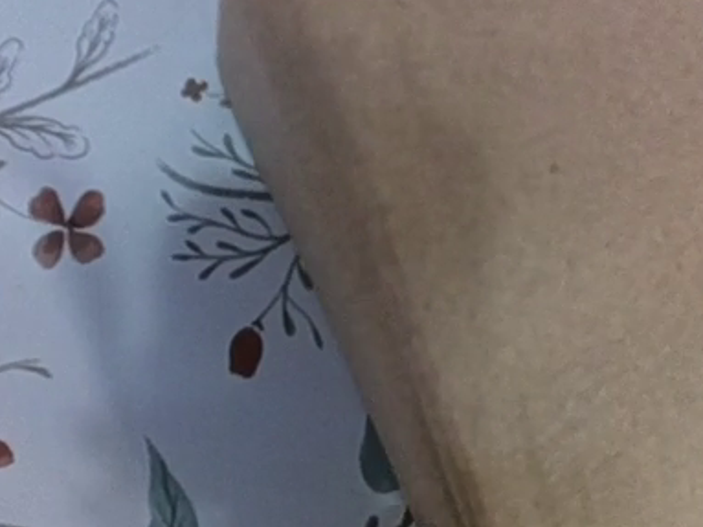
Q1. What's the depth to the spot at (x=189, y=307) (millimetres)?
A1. 100

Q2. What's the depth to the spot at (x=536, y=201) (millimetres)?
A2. 53

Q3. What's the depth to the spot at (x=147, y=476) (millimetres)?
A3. 100

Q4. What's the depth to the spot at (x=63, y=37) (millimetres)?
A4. 92

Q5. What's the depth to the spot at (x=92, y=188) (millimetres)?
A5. 95

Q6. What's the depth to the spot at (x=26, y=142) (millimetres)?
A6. 93

